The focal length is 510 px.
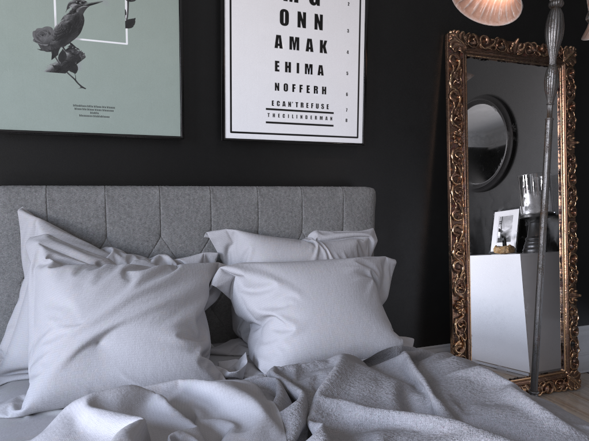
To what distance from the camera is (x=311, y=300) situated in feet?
6.46

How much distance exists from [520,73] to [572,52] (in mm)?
423

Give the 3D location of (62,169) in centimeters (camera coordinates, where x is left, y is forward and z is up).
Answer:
(103, 228, 28)

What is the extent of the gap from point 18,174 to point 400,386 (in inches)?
71.1

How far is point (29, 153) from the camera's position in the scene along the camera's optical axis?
7.29 ft

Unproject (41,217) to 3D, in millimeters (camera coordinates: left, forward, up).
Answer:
(1049, 2112, 53)

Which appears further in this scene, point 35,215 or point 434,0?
point 434,0

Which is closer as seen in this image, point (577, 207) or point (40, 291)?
point (40, 291)

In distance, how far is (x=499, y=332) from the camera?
10.1ft

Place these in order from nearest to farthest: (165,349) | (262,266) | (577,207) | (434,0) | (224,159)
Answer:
(165,349) → (262,266) → (224,159) → (434,0) → (577,207)

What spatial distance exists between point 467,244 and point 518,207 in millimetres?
465

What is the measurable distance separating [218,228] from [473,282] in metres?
1.57

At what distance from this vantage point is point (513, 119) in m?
3.10

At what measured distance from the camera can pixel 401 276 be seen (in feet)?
9.82

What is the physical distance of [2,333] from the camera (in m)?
2.12

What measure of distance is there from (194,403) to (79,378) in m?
0.47

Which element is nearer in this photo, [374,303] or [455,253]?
[374,303]

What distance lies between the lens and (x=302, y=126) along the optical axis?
2623 mm

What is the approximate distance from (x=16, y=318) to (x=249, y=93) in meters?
1.43

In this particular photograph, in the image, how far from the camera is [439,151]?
3.01m

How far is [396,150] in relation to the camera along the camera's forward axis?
2.90m

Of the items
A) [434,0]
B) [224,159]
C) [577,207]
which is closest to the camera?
[224,159]

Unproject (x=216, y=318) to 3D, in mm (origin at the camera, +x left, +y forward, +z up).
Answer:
(370, 2420, -420)
